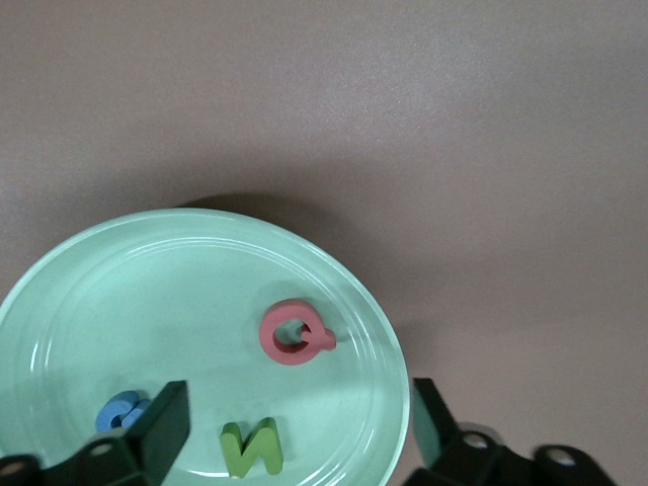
Prompt: Compared to the mint green plate located at [156, 298], is the green letter located at [261, 442] more to the left or to the right in this photo?
Response: Right

Prompt: In image coordinates, must the green letter located at [261, 442] move up or down to reach the mint green plate located at [156, 298]?
Response: Up

